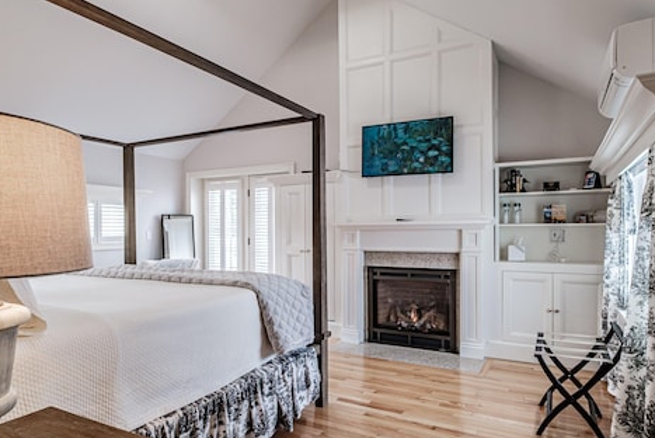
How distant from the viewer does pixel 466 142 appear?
12.7ft

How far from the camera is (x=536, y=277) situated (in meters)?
3.58

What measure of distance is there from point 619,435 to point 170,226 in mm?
5811

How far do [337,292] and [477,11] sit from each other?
9.82 feet

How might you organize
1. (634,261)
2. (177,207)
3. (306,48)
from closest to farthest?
(634,261), (306,48), (177,207)

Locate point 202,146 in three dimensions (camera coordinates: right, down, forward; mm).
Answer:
(-1862, -1085, 6506)

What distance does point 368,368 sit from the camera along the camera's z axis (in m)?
3.58

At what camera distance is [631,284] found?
6.85 ft

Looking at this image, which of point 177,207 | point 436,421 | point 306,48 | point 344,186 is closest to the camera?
point 436,421

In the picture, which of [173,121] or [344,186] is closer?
[344,186]

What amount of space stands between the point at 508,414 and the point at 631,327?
1065 millimetres

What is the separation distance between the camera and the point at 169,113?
5.70 m

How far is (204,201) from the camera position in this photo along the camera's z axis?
21.7ft

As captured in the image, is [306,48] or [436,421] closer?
[436,421]

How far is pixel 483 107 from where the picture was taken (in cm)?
381

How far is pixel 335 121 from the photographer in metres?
5.13

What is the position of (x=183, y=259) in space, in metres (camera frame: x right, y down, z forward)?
(-2.02, 0.57, 6.05)

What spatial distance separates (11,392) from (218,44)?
4.87 m

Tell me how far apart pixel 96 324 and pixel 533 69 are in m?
4.01

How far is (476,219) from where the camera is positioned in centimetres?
370

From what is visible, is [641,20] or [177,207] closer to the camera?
[641,20]

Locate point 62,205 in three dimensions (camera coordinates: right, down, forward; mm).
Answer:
(-503, -24, 841)

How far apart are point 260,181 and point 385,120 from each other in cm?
232
